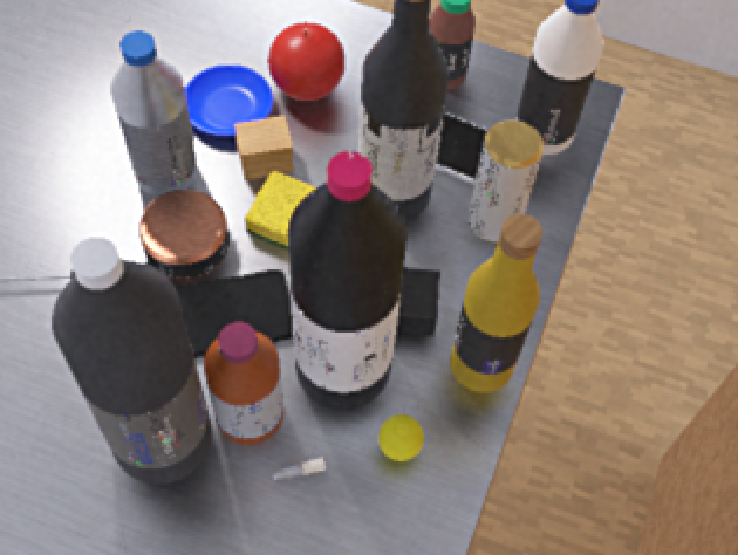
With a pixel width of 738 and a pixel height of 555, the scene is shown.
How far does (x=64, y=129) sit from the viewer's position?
108.6 centimetres

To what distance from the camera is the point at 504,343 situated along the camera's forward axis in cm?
86.7

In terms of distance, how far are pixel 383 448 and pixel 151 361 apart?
26.6 cm

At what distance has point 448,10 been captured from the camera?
104.2 cm

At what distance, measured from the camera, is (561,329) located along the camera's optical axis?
2015 mm

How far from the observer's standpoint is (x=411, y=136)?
923 millimetres

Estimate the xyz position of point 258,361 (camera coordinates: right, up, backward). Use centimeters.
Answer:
(-8.7, -6.7, -82.8)

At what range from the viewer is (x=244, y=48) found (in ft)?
3.774

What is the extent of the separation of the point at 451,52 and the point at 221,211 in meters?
0.294

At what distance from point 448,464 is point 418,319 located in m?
0.133

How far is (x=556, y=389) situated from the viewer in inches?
76.85

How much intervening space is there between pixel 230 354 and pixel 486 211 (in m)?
0.313

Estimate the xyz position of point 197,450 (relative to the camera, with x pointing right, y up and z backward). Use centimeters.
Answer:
(-14.5, -14.7, -88.9)

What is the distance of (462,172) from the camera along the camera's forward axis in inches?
42.04

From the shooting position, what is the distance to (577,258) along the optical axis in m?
2.095

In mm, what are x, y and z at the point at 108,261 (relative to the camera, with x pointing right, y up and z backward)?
(-163, 10, -654)
